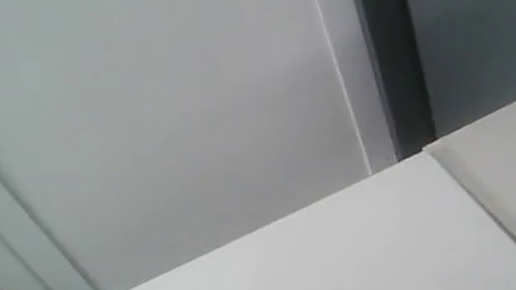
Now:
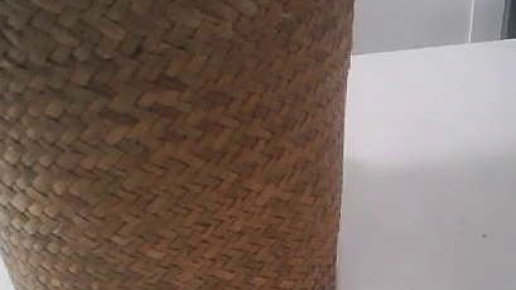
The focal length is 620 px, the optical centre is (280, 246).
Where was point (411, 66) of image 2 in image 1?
[289, 244]
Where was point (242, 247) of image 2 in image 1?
out of view
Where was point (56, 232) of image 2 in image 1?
out of view
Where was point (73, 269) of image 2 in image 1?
out of view
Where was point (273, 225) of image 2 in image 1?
out of view
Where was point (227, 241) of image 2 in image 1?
out of view
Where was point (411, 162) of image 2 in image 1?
out of view
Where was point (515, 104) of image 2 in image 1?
out of view
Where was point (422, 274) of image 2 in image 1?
out of view
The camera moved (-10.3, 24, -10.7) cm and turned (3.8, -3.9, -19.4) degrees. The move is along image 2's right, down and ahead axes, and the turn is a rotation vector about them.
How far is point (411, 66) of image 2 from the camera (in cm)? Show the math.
Same point in image 1: (289, 244)
Lens distortion: small
Without the rotation = (289, 244) rotated by (-3.8, 3.9, 19.4) degrees = (324, 295)
Shift in y = 295 − 66 = 229 px
Pixels from centre = 295 − 246 = 49 px
Depth = (focal length × move down − pixels from centre × move ahead) / shift = (620 × 24 − 49 × (-10.7)) / 229 = (14880 − (-524.3)) / 229 = 15404.3 / 229 = 67.3 cm
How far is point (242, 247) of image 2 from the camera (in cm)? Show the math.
Same point in image 1: out of view, so can't triangulate
Depth ≈ 30.2 cm
